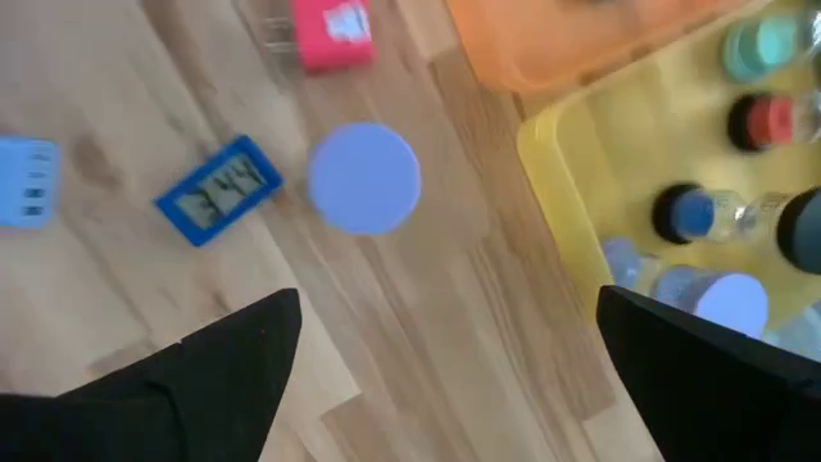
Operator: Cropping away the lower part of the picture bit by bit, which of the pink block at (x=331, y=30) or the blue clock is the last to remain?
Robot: The pink block
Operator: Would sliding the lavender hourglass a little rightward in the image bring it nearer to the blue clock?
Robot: No
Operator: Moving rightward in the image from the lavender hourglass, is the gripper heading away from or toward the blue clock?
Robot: Away from
